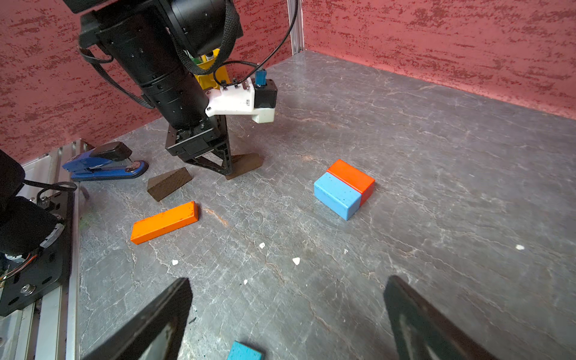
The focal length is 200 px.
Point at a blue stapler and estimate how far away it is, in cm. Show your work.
Pixel: (105, 163)
Opposite edges: (104, 144), (106, 179)
Size in pixels = √((106 − 104)² + (179 − 144)²) = 35 px
True size ≈ 6.7 cm
Depth = focal length × true size ÷ size in pixels = 200 × 6.7 ÷ 35 = 38.3 cm
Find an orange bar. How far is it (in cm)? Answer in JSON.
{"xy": [157, 225], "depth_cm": 28.9}
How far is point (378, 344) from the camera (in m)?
0.18
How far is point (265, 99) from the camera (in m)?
0.27
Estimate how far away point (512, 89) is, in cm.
37.9
